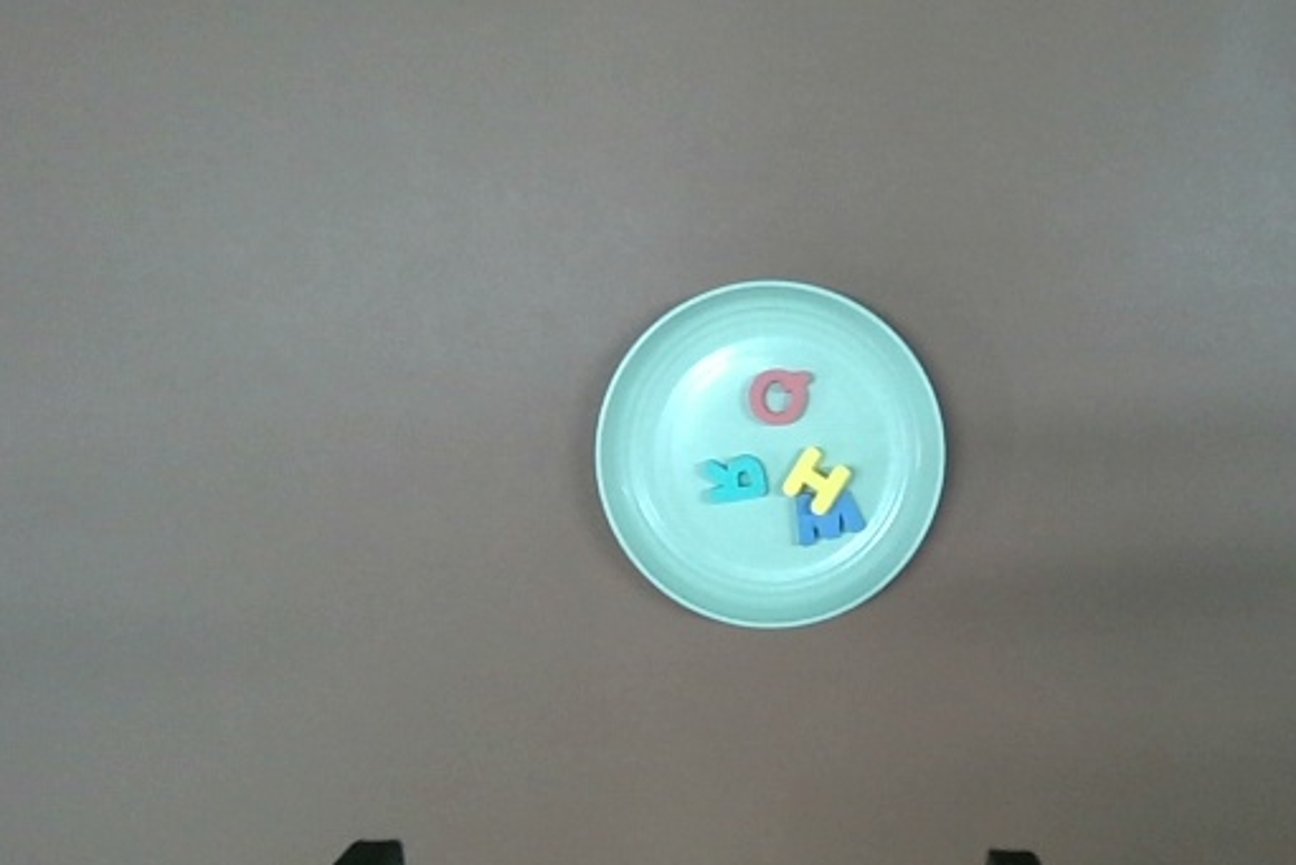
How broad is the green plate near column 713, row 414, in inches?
about 7.8 inches
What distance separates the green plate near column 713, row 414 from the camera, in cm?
about 57.9 centimeters
